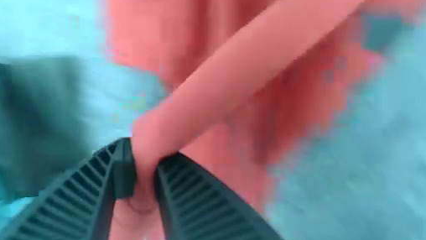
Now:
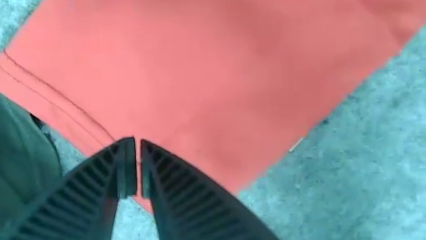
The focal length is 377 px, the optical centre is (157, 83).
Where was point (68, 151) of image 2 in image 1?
[92, 141]
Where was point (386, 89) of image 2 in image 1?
[380, 110]
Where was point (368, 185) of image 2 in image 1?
[367, 208]
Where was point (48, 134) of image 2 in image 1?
[78, 123]
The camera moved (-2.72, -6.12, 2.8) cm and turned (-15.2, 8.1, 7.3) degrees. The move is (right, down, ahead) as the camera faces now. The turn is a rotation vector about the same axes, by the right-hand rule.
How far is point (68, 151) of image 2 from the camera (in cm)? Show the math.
Match in image 1: (92, 141)
Lens distortion: small
Without the rotation = (92, 141) rotated by (15.2, -8.1, -7.3) degrees = (38, 52)
Disparity in y = 52 - 151 = -99 px
Pixels from centre = 52 - 83 = -31 px
Depth = (focal length × move down - pixels from centre × move ahead) / disparity = (377 × (-6.12) - (-31) × 2.8) / (-99) = (-2307.24 - (-86.8)) / (-99) = -2220.44 / (-99) = 22.4 cm
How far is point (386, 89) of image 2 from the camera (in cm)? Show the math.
Match in image 1: (380, 110)
Lens distortion: small
Without the rotation = (380, 110) rotated by (15.2, -8.1, -7.3) degrees = (313, -14)
Disparity in y = -14 - 89 = -103 px
Pixels from centre = -14 - 83 = -97 px
Depth = (focal length × move down - pixels from centre × move ahead) / disparity = (377 × (-6.12) - (-97) × 2.8) / (-103) = (-2307.24 - (-271.6)) / (-103) = -2035.64 / (-103) = 19.8 cm
